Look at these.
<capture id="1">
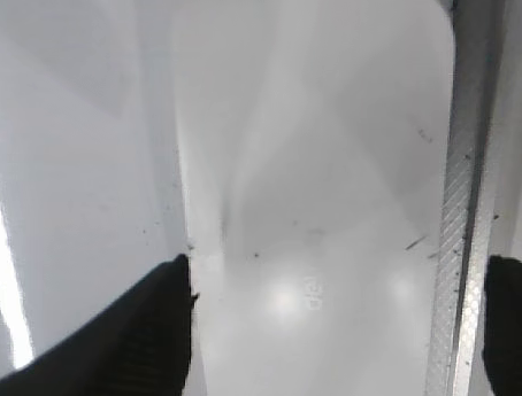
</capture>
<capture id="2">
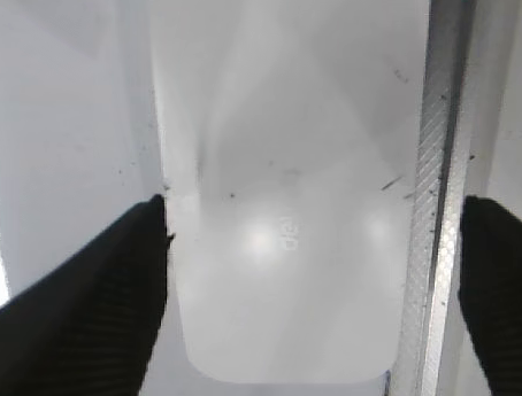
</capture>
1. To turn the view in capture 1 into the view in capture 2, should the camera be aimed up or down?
Down.
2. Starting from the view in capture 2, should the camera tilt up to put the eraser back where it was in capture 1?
Yes.
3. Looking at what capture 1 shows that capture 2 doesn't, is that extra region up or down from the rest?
Up.
